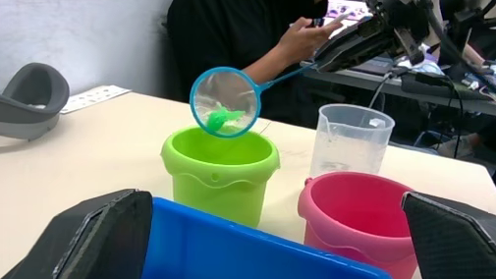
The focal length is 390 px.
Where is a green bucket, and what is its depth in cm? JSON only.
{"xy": [221, 174], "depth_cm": 35.8}
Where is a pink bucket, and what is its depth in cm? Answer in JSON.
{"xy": [352, 211], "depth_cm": 38.0}
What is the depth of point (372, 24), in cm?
36.4
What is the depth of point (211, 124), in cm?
41.6
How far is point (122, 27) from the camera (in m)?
0.931
